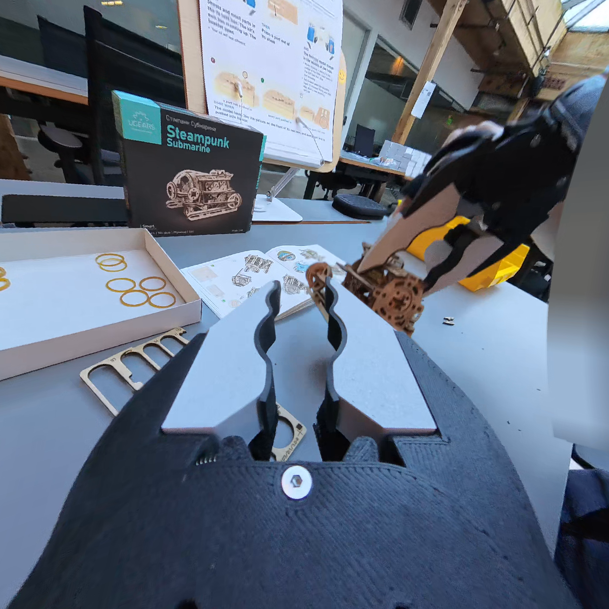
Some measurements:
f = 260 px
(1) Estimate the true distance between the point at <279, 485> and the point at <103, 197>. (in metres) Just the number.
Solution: 0.585
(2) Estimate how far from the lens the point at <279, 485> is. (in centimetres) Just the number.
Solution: 5.0
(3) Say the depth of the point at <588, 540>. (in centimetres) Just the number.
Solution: 20.5
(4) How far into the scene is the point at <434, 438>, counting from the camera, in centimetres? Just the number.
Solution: 6.2
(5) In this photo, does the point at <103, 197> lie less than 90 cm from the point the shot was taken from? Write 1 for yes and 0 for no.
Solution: 1
